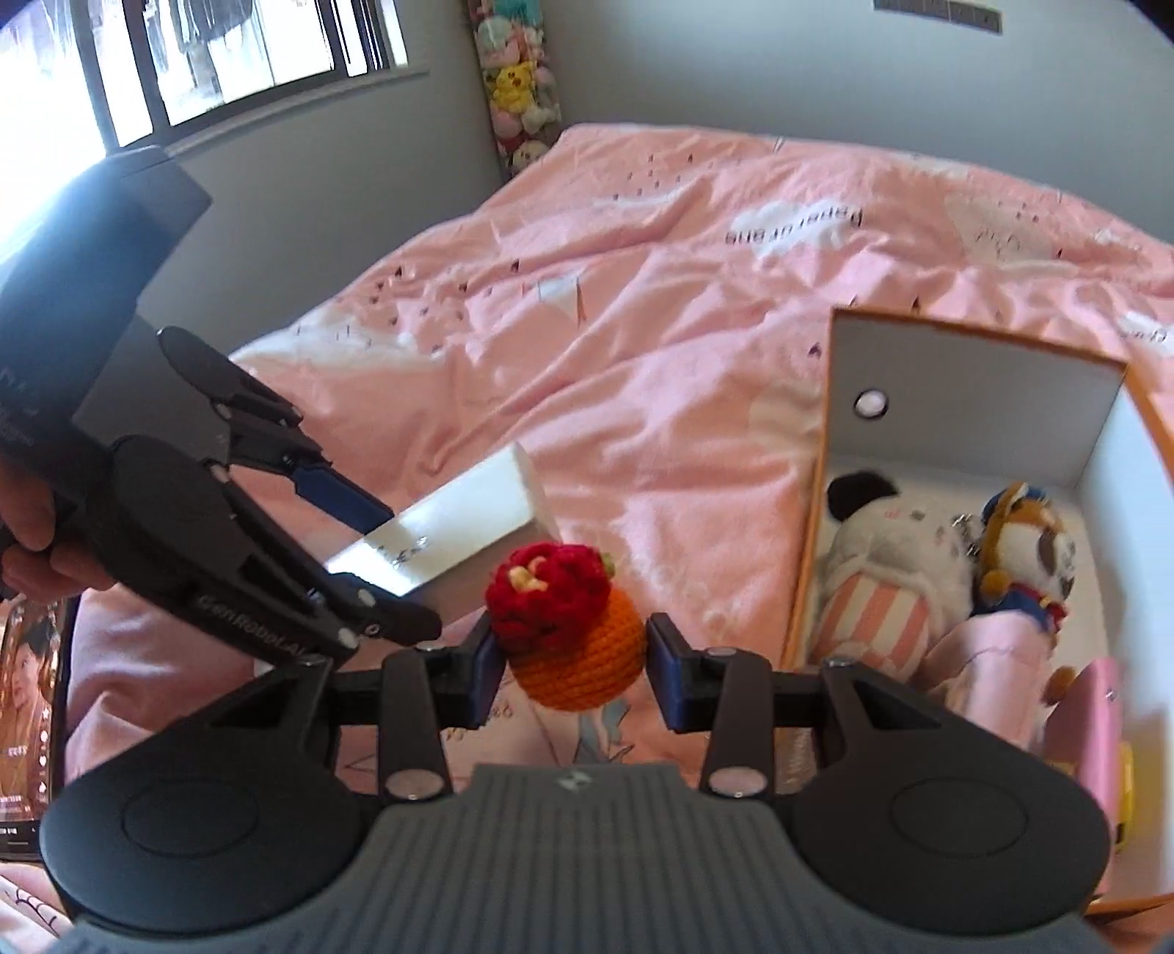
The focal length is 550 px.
For this image, determine the depth of the crocheted orange. Tell me briefly.
12.6cm, roughly.

Jaw opening for the crocheted orange? Tell me briefly.
3.4cm

